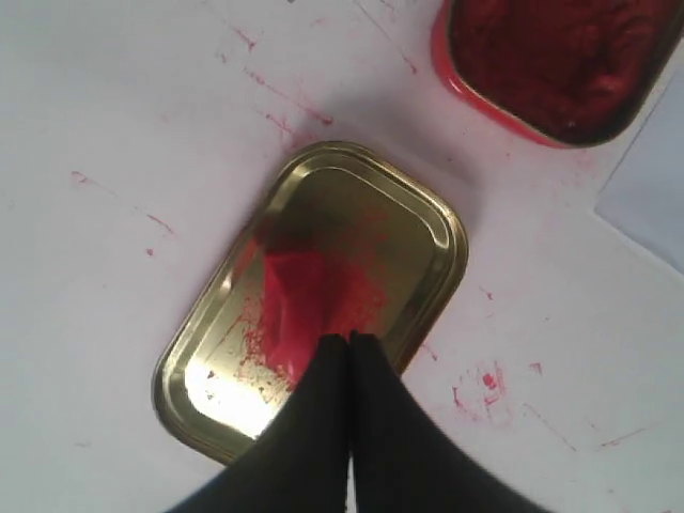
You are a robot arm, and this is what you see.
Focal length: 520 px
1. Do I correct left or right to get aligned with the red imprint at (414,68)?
right
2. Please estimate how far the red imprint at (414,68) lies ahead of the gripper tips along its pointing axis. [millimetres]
114 mm
